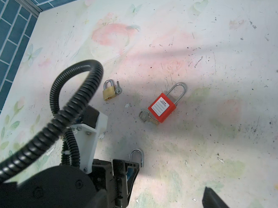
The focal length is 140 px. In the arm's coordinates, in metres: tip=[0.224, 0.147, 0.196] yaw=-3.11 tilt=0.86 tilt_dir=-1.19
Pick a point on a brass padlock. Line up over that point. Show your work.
Brass padlock: pixel (108, 91)
Spot straight below the gripper: (189, 177)
Offset right in the image ≈ -0.186 m
Offset up in the image ≈ 0.190 m
Image right, in the arm's axes = (cos(yaw), sin(yaw)) = (cos(-3.11), sin(-3.11)) = (-1.000, -0.032)
Image up, in the arm's axes = (-sin(yaw), cos(yaw)) = (0.032, -1.000)
Move = offset right × image right + offset up × image up = -0.186 × (-1.000, -0.032) + 0.190 × (0.032, -1.000) = (0.192, -0.184) m
Target = tip + move = (0.224, 0.147) + (0.192, -0.184) = (0.416, -0.037) m
Distance to move = √(0.192² + (-0.184)²) = 0.266 m
Lined up already (within 0.02 m)? 0.266 ≥ 0.02, so no
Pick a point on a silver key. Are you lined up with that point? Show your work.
Silver key: pixel (144, 115)
Spot straight below the gripper: (189, 177)
Offset right in the image ≈ -0.089 m
Offset up in the image ≈ 0.120 m
Image right, in the arm's axes = (cos(yaw), sin(yaw)) = (cos(-3.11), sin(-3.11)) = (-1.000, -0.032)
Image up, in the arm's axes = (-sin(yaw), cos(yaw)) = (0.032, -1.000)
Move = offset right × image right + offset up × image up = -0.089 × (-1.000, -0.032) + 0.120 × (0.032, -1.000) = (0.093, -0.117) m
Target = tip + move = (0.224, 0.147) + (0.093, -0.117) = (0.317, 0.030) m
Distance to move = √(0.093² + (-0.117)²) = 0.149 m
Lined up (within 0.02 m)? 0.149 ≥ 0.02, so no
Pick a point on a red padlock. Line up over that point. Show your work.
Red padlock: pixel (163, 107)
Spot straight below the gripper: (189, 177)
Offset right in the image ≈ -0.039 m
Offset up in the image ≈ 0.123 m
Image right, in the arm's axes = (cos(yaw), sin(yaw)) = (cos(-3.11), sin(-3.11)) = (-1.000, -0.032)
Image up, in the arm's axes = (-sin(yaw), cos(yaw)) = (0.032, -1.000)
Move = offset right × image right + offset up × image up = -0.039 × (-1.000, -0.032) + 0.123 × (0.032, -1.000) = (0.043, -0.122) m
Target = tip + move = (0.224, 0.147) + (0.043, -0.122) = (0.267, 0.025) m
Distance to move = √(0.043² + (-0.122)²) = 0.129 m
Lined up already (within 0.02 m)? 0.129 ≥ 0.02, so no
